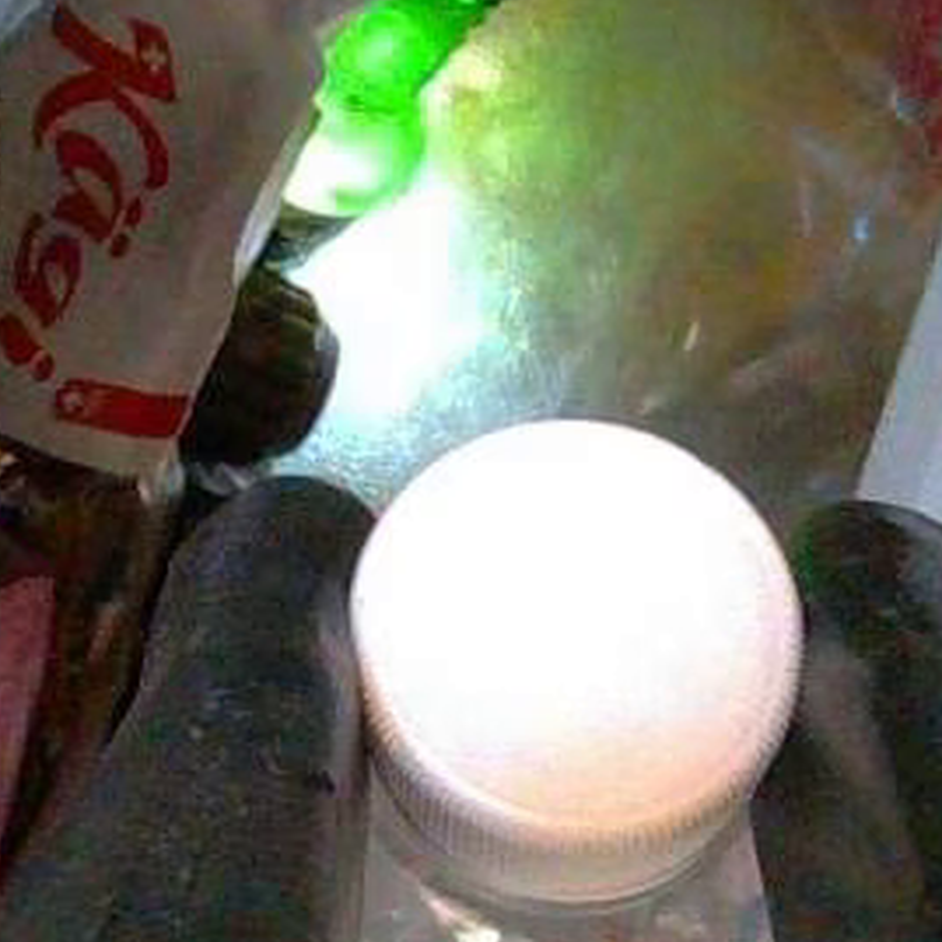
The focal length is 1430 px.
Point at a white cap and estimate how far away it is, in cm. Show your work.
Pixel: (576, 604)
Opposite edges: (544, 426), (621, 893)
Apparent span = √((621 - 544)² + (893 - 426)²) = 473 px
Actual span ≈ 2.9 cm
Depth = focal length · actual span / apparent span = 1430 · 2.9 / 473 = 8.8 cm
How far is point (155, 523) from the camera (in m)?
0.406
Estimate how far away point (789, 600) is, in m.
0.088
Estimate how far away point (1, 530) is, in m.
0.441
